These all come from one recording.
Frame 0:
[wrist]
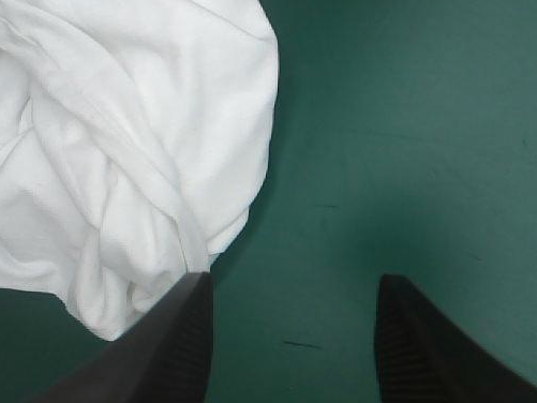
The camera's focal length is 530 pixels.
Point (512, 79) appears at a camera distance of 269 mm.
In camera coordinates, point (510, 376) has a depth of 80 mm.
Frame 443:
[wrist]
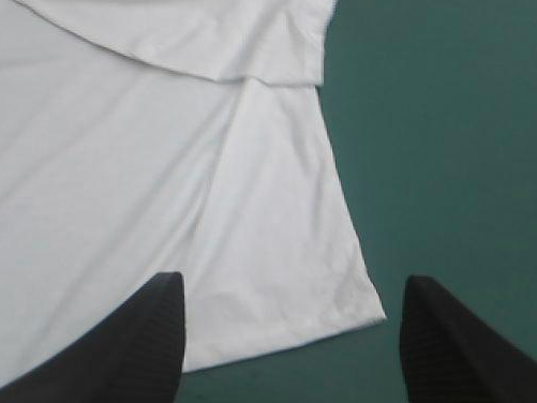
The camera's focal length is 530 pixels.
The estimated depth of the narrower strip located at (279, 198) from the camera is 484 mm.
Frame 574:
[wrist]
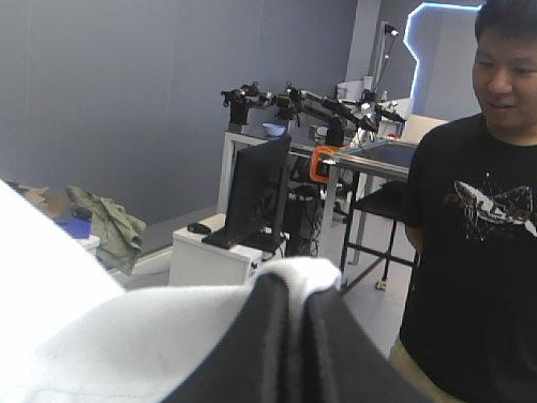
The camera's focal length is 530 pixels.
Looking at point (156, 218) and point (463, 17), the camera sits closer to point (156, 218).
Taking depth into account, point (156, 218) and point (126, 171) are 481 mm apart.
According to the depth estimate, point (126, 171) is 3294 mm from the camera.
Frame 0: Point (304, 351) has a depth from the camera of 295 mm.
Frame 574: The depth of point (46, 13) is 2563 mm.
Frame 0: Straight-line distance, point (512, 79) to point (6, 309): 321 mm.
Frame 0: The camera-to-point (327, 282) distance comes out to 291 mm.
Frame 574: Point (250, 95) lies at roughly 2997 mm from the camera.
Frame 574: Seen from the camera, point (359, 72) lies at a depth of 5608 mm.
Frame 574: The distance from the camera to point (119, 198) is 3305 mm.
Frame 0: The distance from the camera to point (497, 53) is 271 mm.
